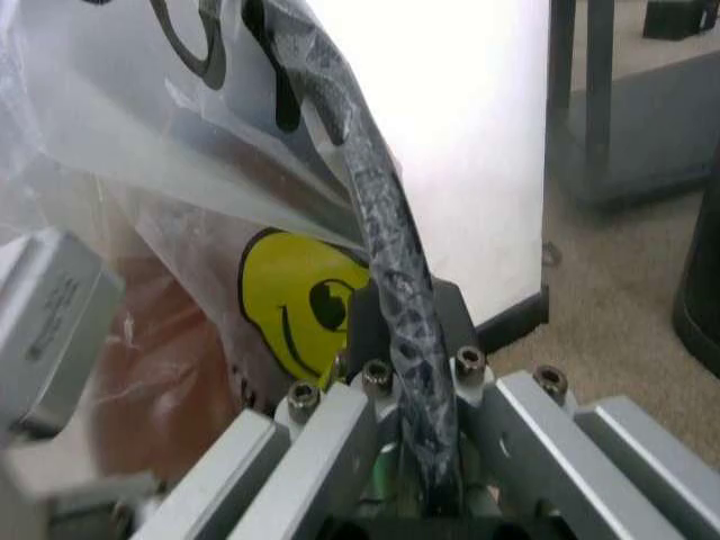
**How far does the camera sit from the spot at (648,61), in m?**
Maybe 1.243m.

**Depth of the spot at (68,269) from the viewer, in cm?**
Its depth is about 10.6cm.

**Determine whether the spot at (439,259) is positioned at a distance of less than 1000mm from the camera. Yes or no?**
Yes

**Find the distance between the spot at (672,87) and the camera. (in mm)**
Approximately 867mm.

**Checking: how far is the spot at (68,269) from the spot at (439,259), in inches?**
Around 17.1in, point to point.

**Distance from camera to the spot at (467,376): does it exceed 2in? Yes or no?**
Yes

